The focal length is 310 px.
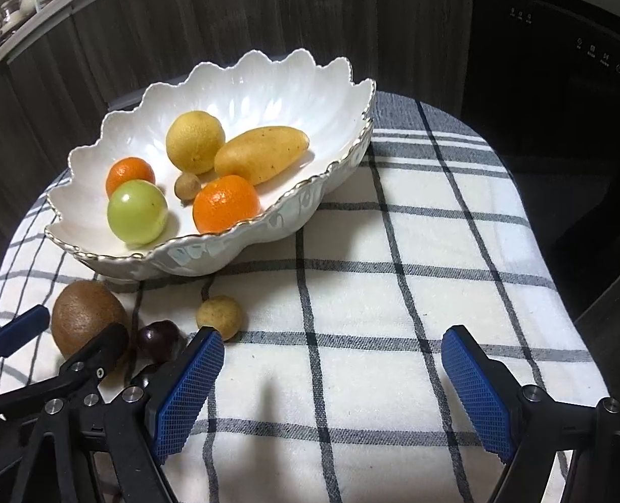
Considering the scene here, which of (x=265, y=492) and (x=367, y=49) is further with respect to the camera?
(x=367, y=49)

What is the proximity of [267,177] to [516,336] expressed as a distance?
20.1cm

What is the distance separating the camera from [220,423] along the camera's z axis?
0.471ft

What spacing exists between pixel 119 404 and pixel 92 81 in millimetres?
956

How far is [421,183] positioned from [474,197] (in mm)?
44

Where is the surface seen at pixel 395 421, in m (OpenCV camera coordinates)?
(0.040, 0.084, 0.133)

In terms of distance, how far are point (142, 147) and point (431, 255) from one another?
30.3 centimetres

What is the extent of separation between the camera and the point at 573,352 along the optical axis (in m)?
0.129

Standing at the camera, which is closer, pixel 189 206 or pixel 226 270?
pixel 226 270

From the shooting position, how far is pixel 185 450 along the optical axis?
134mm

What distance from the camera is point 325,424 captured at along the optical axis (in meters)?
0.138

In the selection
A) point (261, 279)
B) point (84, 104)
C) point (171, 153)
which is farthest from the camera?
point (84, 104)

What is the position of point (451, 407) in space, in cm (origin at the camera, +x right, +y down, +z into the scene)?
(7.0, 7.9, 13.1)

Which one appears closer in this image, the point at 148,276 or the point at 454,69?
the point at 148,276

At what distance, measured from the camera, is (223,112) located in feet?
1.022

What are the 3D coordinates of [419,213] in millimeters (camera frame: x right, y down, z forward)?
(79, -27, 214)

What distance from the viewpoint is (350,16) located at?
554 mm

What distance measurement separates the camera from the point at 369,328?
0.167 meters

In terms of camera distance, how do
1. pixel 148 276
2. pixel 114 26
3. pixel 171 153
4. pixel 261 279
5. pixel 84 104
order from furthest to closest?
pixel 84 104, pixel 114 26, pixel 171 153, pixel 261 279, pixel 148 276

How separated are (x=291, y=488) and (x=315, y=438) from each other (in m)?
0.030

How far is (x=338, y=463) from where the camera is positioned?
0.124 metres

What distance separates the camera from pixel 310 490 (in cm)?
11.7

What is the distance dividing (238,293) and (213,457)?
0.335 ft
